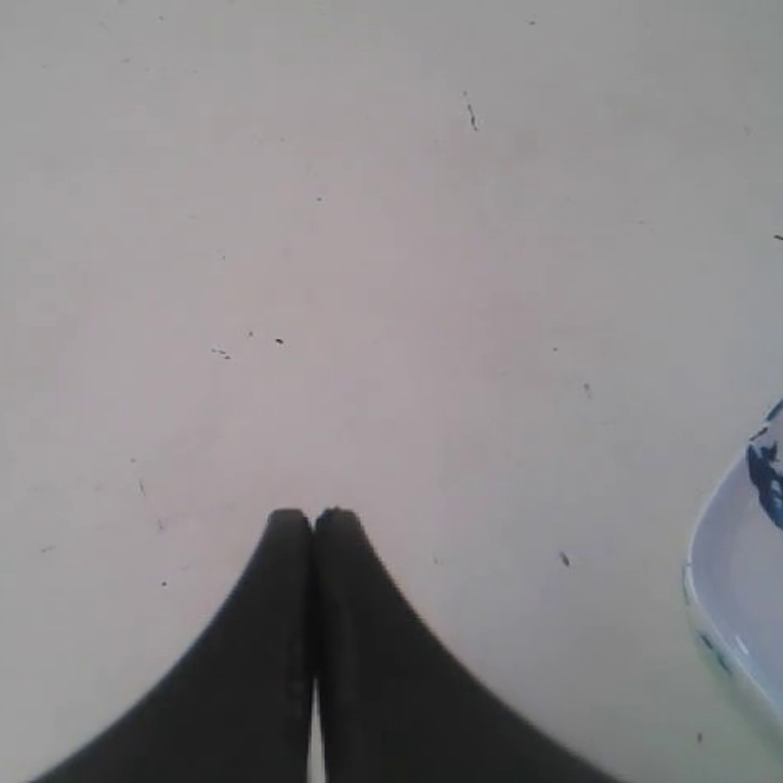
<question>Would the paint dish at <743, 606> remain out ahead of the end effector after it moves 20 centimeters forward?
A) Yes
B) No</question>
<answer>B</answer>
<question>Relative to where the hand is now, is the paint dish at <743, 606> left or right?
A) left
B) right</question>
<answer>B</answer>
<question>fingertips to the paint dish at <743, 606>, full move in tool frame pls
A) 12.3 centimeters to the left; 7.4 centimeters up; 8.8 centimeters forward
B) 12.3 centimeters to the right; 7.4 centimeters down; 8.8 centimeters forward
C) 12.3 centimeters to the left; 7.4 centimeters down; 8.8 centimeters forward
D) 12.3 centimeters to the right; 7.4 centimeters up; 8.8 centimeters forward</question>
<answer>B</answer>
